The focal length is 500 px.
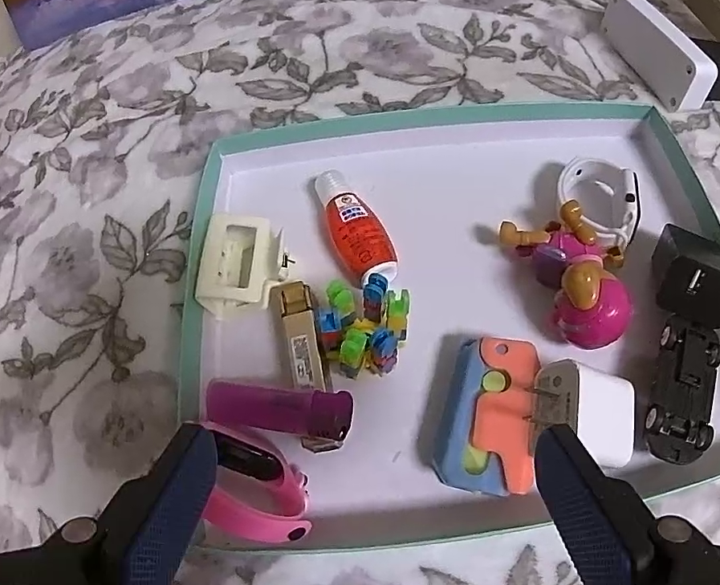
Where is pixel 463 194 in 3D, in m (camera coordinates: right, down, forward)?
(0.060, -0.057, 0.279)

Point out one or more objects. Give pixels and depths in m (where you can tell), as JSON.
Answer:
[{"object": "white charger", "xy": [604, 416], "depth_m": 0.179}, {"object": "black toy car", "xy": [684, 387], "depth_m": 0.190}, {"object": "cream hair clip", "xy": [236, 271], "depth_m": 0.243}, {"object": "white box", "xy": [660, 50], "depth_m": 0.290}, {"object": "teal-rimmed white tray", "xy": [206, 183], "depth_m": 0.273}, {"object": "pink band", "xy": [258, 492]}]

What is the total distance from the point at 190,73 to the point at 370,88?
15.3 centimetres

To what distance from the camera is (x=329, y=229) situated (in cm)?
26.1

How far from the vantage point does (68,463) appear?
22.9 centimetres

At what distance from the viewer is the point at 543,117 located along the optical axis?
0.923ft

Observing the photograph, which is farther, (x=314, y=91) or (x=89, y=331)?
(x=314, y=91)

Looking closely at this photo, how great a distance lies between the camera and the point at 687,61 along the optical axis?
26.8 centimetres

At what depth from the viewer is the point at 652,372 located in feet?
0.716

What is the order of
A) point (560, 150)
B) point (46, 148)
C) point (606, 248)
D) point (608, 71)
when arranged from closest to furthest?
point (606, 248), point (560, 150), point (608, 71), point (46, 148)

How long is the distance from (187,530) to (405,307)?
139 millimetres

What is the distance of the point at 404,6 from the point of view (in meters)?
0.370

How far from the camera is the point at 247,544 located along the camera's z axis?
0.202 meters

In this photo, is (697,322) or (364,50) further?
(364,50)

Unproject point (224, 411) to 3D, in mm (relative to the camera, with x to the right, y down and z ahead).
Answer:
(-63, 55, 219)

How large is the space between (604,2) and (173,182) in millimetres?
422

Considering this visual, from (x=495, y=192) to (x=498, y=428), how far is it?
14.3 cm

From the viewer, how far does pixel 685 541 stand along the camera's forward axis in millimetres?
63
